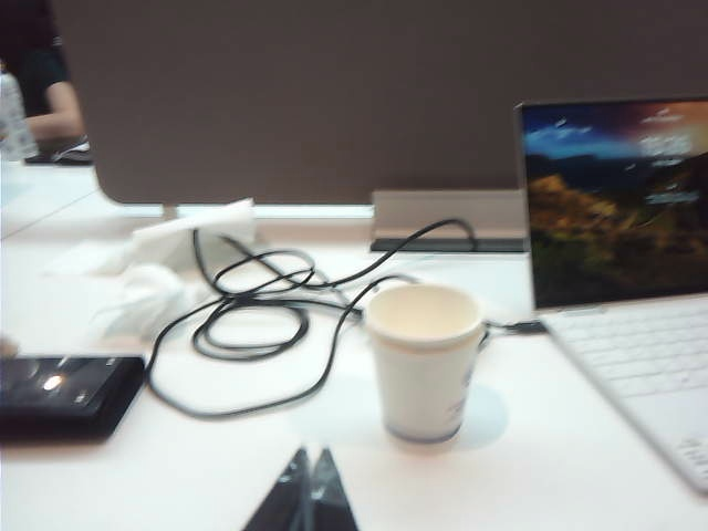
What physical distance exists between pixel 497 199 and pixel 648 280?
0.790 feet

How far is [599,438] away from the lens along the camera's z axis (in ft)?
1.092

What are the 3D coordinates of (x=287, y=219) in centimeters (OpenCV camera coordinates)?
(-11.5, -7.1, 75.3)

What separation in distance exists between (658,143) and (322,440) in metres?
0.416

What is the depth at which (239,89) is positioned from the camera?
2.227 feet

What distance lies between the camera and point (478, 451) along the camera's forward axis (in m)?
0.325

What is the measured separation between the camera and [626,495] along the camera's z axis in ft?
0.959

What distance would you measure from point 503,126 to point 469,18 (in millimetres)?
141

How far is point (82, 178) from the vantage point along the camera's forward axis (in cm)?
99.9

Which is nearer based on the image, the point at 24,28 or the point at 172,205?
the point at 172,205

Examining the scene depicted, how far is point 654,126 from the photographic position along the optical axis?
482mm

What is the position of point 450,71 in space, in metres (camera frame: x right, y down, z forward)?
(0.112, -0.252, 0.649)

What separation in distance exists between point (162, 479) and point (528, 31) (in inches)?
24.32

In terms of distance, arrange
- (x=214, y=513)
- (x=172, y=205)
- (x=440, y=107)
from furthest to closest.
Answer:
(x=172, y=205) > (x=440, y=107) > (x=214, y=513)

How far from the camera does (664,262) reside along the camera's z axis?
1.603 feet

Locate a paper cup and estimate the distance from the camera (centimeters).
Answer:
(425, 358), 28.4 centimeters

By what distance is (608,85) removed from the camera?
2.106 feet

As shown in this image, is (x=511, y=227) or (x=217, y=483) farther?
(x=511, y=227)
